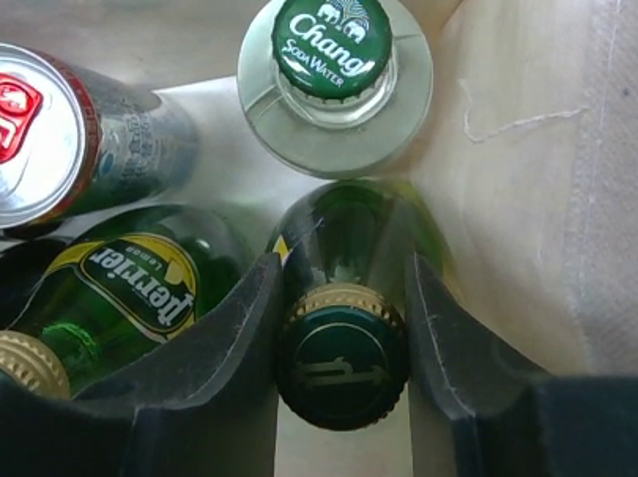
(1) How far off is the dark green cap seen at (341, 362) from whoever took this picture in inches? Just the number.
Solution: 5
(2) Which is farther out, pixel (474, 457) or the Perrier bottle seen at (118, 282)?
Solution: Perrier bottle seen at (118, 282)
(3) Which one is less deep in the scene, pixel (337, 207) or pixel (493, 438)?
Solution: pixel (493, 438)
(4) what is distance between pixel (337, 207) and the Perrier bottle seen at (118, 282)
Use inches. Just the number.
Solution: 3
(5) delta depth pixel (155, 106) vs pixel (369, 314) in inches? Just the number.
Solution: 5
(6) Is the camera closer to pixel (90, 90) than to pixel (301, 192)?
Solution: yes
